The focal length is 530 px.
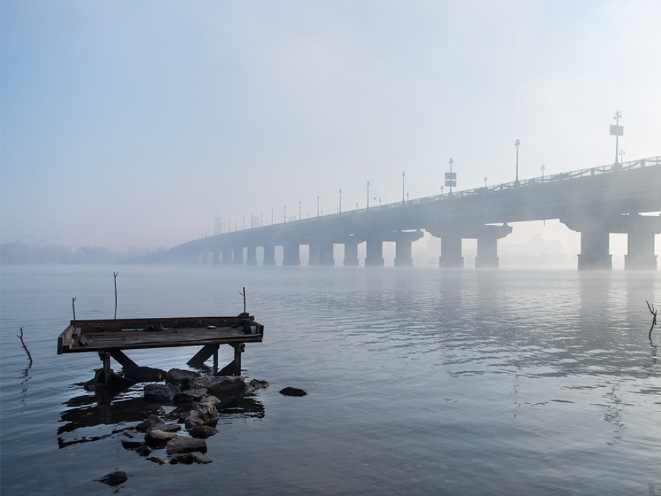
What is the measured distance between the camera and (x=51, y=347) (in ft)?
73.4

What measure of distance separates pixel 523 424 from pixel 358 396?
414 centimetres

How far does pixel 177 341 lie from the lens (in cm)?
1582

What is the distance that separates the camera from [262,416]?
11.9m

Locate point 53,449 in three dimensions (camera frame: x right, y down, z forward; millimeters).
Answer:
(-5196, 3777, 9969)

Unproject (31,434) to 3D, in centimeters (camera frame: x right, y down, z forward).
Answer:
(-607, 379, 1079)

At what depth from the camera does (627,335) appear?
24.2 metres

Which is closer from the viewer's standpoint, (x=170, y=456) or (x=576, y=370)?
(x=170, y=456)

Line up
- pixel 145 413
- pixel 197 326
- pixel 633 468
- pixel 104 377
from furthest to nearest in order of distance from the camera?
pixel 197 326, pixel 104 377, pixel 145 413, pixel 633 468

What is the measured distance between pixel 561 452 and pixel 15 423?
36.6 ft

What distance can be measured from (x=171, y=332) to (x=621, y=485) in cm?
1344

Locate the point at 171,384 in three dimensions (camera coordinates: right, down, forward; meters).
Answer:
(-4.23, 3.63, 14.09)

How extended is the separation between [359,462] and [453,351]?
11746mm

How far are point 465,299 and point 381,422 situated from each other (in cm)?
3800

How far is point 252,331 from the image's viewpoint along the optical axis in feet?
56.2

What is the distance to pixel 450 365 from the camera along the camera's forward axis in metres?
17.2

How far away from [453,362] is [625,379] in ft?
16.6

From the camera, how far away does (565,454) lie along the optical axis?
30.7 feet

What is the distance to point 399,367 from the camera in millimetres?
17141

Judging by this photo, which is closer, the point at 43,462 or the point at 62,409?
the point at 43,462

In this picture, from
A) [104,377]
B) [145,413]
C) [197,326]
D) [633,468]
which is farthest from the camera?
[197,326]

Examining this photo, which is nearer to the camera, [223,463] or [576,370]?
[223,463]

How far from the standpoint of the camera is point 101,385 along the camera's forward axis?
15.2 metres
